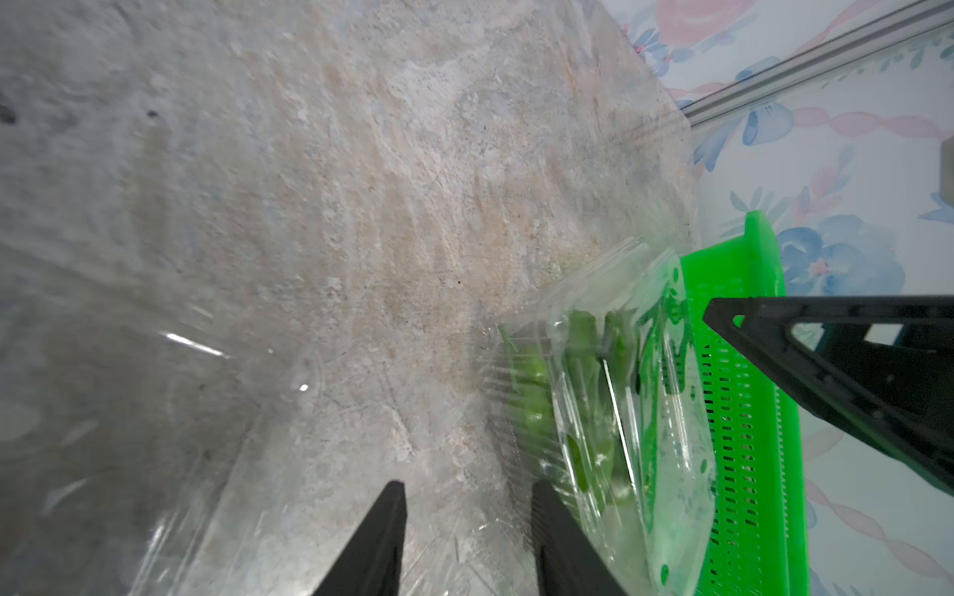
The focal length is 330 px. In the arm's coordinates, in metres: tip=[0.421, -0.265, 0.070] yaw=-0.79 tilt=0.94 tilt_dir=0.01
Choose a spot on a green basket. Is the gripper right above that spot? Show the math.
Green basket: at (756, 555)
Going straight down, the gripper lands at: (377, 453)
Gap right in the image ≈ 0.260 m
Gap up in the image ≈ -0.097 m
Image right, in the arm's axes = (cos(yaw), sin(yaw)) = (cos(-0.79), sin(-0.79)) = (0.704, -0.710)
Image up, in the arm's axes = (-sin(yaw), cos(yaw)) = (0.710, 0.704)
Move = gap right · image right + gap up · image up = 0.260 · (0.704, -0.710) + (-0.097) · (0.710, 0.704) = (0.114, -0.253) m
New position = tip + move = (0.421, -0.265) + (0.114, -0.253) = (0.535, -0.518) m
Distance to move = √(0.114² + (-0.253)²) = 0.277 m
Lined up (within 0.02 m)? 0.277 ≥ 0.02, so no
